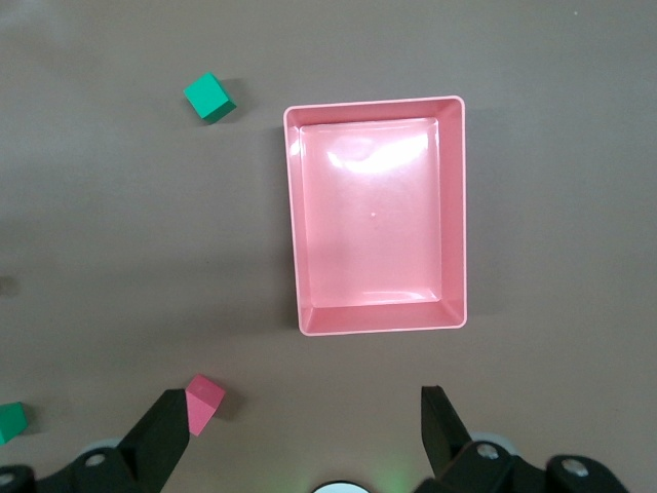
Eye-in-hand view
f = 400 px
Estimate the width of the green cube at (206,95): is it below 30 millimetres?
No.
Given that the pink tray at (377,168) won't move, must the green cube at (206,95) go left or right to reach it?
right
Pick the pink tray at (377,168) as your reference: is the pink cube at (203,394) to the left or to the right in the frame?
left
